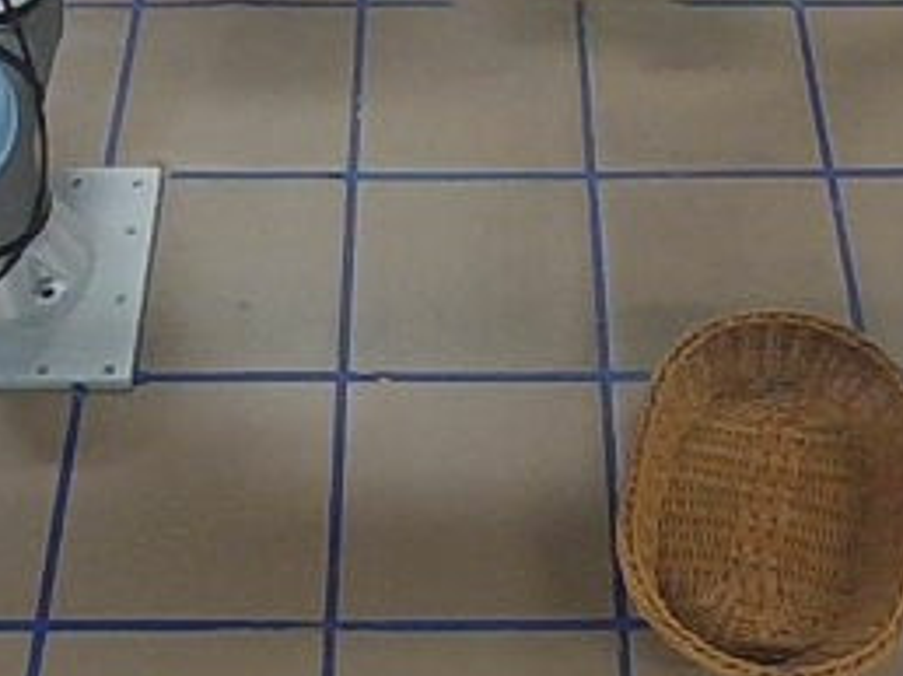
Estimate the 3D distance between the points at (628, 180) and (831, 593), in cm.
47.4
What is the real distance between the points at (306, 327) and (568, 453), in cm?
27.5
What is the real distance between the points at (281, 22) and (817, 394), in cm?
70.4
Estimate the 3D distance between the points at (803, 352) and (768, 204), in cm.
21.1
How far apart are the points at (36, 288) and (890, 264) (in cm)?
80.2
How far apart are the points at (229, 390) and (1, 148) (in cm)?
28.2
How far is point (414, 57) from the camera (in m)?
1.39
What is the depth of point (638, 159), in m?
1.31
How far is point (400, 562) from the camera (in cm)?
109.0
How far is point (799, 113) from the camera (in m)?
1.34
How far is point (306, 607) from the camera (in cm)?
107.1
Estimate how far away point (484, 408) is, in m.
1.16
